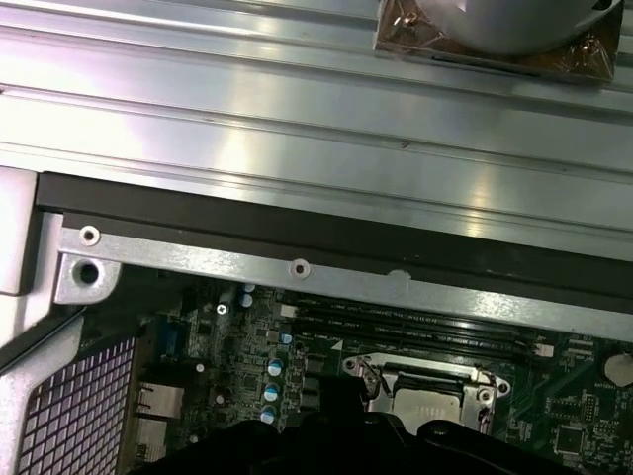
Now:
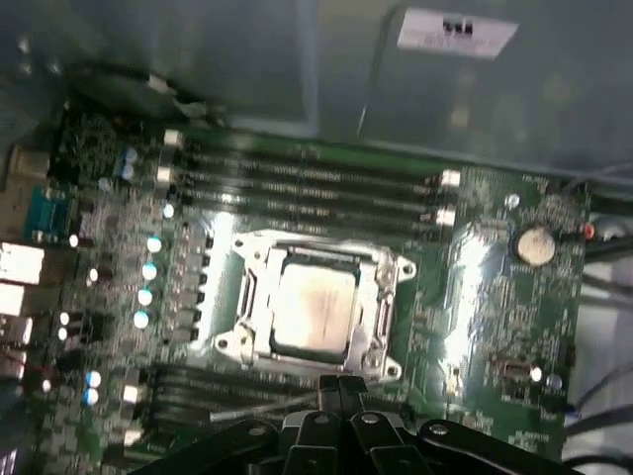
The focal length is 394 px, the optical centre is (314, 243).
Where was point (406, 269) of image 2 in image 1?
[501, 387]
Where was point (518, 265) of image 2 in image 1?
[602, 383]
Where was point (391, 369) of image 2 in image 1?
out of view
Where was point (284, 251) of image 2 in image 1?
[394, 376]
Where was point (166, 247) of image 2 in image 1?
[283, 370]
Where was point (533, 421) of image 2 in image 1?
out of view
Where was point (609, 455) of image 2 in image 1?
out of view
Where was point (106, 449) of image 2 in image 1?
out of view
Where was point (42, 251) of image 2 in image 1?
[181, 389]
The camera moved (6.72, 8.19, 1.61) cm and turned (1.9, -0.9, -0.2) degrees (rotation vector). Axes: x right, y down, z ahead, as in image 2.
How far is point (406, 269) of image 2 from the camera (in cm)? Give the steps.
Same point in image 1: (501, 387)
Lens distortion: small
With the camera's turn undone = (501, 387) rotated by (-1.9, 0.9, 0.2) degrees = (511, 404)
Disparity in y = 404 − 269 = 135 px
Pixels from centre = 404 − 243 = 161 px
Depth = (focal length × move down − pixels from centre × move ahead) ÷ disparity = (394 × 8.19 − 161 × 1.61) ÷ 135 = (3226.86 − 259.21) ÷ 135 = 2967.65 ÷ 135 = 22.0 cm
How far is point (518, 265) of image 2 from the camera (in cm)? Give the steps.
Same point in image 1: (602, 383)
Lens distortion: small
With the camera's turn undone = (602, 383) rotated by (-1.9, 0.9, 0.2) degrees = (615, 401)
Disparity in y = 401 − 265 = 136 px
Pixels from centre = 401 − 243 = 158 px
Depth = (focal length × move down − pixels from centre × move ahead) ÷ disparity = (394 × 8.19 − 158 × 1.61) ÷ 136 = (3226.86 − 254.38) ÷ 136 = 2972.48 ÷ 136 = 21.9 cm
